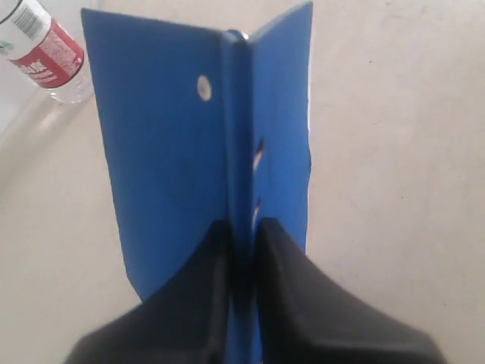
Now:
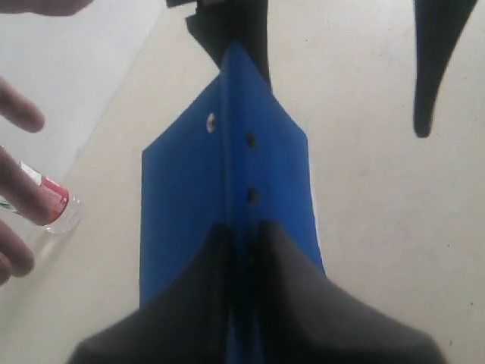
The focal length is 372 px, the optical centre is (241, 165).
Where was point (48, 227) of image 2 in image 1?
[52, 92]
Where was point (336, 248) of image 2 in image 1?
[457, 201]
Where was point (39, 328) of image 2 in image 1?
[29, 214]
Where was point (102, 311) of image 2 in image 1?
[113, 211]
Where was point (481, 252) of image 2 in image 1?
out of view
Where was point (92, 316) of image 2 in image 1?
[100, 214]
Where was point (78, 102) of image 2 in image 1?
out of view
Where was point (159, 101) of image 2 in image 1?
out of view
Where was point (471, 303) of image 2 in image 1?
out of view
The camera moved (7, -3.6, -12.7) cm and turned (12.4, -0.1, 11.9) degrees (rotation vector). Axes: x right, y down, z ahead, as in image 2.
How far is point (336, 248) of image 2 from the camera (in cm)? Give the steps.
In image 1: (457, 201)
Lens distortion: small
Without the rotation = (457, 201) rotated by (-12.4, 0.1, -11.9) degrees = (476, 237)
Shift in x = 476 - 336 = 140 px
Pixels from centre = 476 - 241 = 235 px
Depth = (focal length * move right - pixels from centre * move ahead) / shift = (372 * 7 - 235 * (-12.7)) / 140 = (2604 - (-2984.5)) / 140 = 5588.5 / 140 = 39.9 cm
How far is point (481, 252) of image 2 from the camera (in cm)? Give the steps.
In image 1: out of view, so can't triangulate
Depth by eye ≈ 34.9 cm
